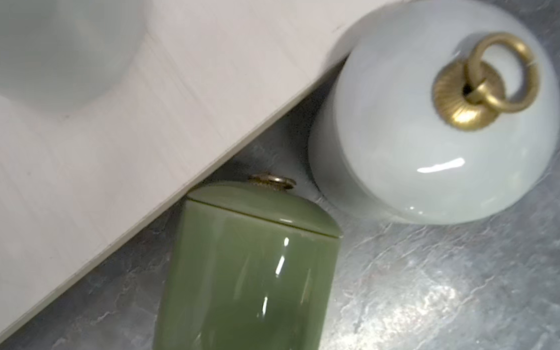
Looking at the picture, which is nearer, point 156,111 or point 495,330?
point 156,111

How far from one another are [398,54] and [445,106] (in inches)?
0.88

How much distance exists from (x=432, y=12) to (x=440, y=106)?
1.29 inches

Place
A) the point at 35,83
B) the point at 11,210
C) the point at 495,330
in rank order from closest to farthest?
the point at 35,83 < the point at 11,210 < the point at 495,330

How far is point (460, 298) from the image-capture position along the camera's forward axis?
0.203 m

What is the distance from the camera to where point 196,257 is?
0.401ft

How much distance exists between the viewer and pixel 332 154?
14.4cm

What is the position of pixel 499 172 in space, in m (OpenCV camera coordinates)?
(0.069, 0.000, 0.124)

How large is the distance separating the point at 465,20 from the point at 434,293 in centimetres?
13.6

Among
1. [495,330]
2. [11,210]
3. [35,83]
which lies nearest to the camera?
[35,83]

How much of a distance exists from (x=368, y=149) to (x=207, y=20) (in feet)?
0.268

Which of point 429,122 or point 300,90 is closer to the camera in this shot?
point 429,122

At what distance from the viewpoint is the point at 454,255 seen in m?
0.206

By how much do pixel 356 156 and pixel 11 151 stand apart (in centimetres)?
14.2

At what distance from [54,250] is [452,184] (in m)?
0.153

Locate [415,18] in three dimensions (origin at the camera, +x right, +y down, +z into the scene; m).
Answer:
(0.044, -0.049, 0.129)

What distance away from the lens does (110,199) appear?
0.132 m

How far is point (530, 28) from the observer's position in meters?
0.223

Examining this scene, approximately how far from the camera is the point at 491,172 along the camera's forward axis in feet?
0.405

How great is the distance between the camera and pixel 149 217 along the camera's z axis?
136 millimetres

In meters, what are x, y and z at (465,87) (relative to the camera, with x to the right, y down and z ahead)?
(0.056, -0.025, 0.119)

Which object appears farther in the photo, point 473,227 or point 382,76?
point 473,227

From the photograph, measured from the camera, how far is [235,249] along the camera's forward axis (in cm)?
12.0
